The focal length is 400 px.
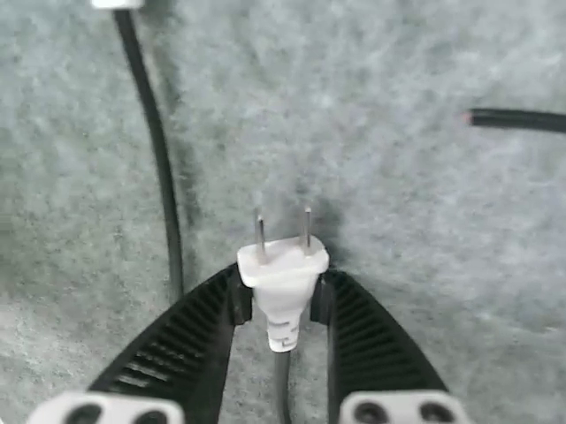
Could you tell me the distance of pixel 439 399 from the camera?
0.07 meters

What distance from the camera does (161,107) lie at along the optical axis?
0.12 metres

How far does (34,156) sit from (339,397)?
0.426ft

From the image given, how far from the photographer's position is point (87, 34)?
11.3cm

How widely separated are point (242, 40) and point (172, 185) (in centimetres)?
4.8

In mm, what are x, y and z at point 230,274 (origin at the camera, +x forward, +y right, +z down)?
(116, -18, 18)

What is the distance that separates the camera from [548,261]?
9.9 cm

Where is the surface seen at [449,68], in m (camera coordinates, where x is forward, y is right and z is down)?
(0.087, 0.035, -0.031)

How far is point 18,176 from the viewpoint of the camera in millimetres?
147

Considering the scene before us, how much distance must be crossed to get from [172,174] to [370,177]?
6.1cm

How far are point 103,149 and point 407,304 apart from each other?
0.11 m

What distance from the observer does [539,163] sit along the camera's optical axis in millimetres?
90

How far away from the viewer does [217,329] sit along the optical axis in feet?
0.32

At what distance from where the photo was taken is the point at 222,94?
108 millimetres

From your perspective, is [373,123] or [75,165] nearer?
[373,123]

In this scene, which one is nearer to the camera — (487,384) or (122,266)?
(487,384)

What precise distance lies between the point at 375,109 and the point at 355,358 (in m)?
0.06

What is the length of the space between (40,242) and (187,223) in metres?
0.07

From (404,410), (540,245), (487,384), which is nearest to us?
(404,410)

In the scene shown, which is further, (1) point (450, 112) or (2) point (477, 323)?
(2) point (477, 323)

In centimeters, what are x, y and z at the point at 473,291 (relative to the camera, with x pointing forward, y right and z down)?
(10.9, 5.0, 2.2)

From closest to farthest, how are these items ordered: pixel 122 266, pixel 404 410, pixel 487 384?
pixel 404 410 → pixel 487 384 → pixel 122 266

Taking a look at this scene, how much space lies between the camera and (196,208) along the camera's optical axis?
128 millimetres
